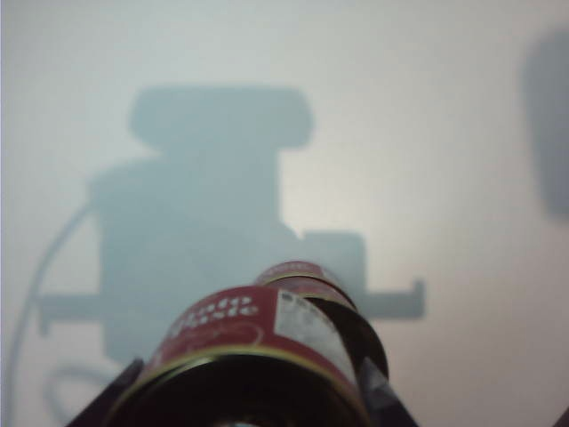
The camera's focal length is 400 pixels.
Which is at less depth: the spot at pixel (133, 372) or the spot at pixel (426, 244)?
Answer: the spot at pixel (133, 372)
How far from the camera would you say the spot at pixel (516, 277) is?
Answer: approx. 201 millimeters
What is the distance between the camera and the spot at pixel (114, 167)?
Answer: approx. 195 millimeters
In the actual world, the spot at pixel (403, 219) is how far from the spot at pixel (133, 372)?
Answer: approx. 146 millimeters
